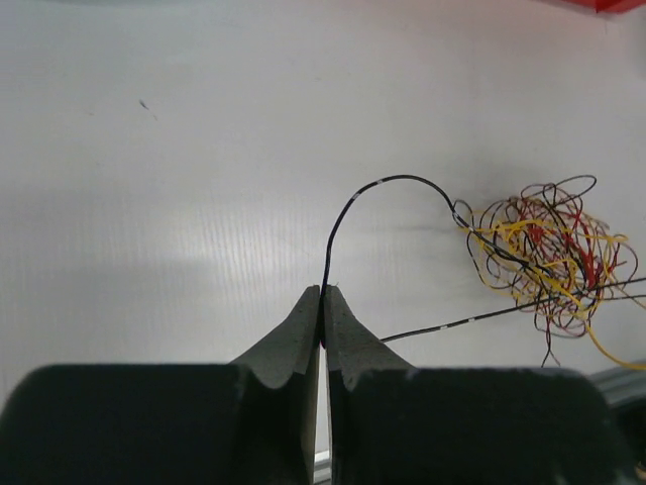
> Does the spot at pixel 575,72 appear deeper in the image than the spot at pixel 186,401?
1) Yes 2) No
1
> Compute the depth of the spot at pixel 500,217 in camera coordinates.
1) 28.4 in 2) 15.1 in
2
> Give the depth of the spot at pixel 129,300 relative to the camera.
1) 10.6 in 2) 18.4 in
1
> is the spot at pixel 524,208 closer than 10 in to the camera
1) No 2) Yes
1
